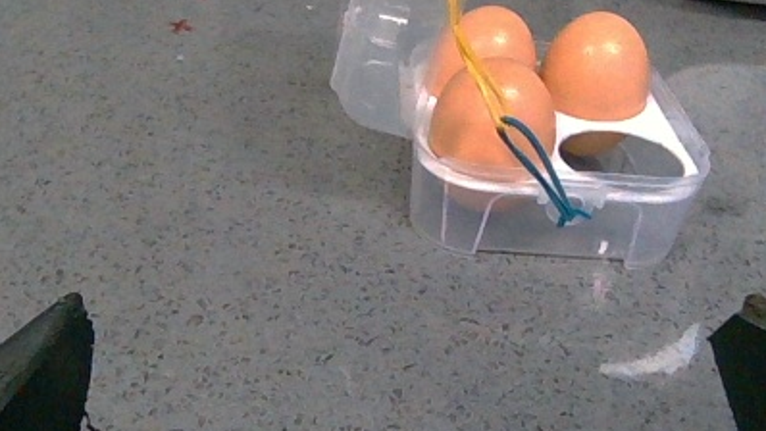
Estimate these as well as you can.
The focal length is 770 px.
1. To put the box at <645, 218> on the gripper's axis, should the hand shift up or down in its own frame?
It's down.
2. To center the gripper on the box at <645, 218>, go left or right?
It's right for the box at <645, 218>.
